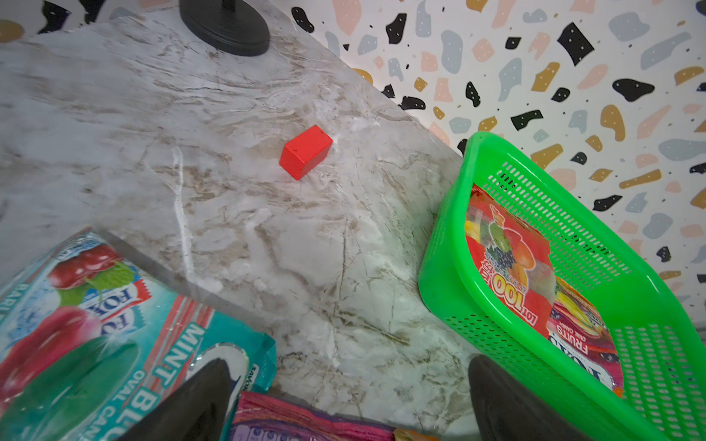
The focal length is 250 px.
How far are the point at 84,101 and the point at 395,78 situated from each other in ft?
1.400

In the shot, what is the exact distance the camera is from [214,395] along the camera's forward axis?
3.28 inches

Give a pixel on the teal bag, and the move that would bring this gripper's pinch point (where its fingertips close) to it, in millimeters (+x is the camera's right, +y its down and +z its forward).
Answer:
(76,325), offset (-144, -4, 35)

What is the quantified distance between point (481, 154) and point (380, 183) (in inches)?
5.26

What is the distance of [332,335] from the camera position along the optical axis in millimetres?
213

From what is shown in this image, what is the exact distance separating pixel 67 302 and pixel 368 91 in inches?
17.12

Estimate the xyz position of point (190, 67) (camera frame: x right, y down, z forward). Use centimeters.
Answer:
(-17.9, -17.3, 28.1)

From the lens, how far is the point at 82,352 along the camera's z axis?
4.96 inches

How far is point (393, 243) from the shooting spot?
0.291m

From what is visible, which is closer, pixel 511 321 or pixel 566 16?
pixel 511 321

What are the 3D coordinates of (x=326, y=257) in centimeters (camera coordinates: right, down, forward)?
(-2.2, 2.6, 24.5)

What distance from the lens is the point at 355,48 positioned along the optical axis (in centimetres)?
44.7

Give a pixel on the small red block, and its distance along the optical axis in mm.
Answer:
[305, 152], 258 mm

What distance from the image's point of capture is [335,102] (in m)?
0.372

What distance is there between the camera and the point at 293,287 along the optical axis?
0.217m

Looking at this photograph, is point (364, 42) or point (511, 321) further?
point (364, 42)

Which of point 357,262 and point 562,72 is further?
point 562,72

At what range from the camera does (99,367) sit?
0.126 m

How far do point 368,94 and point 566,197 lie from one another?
1.071 feet
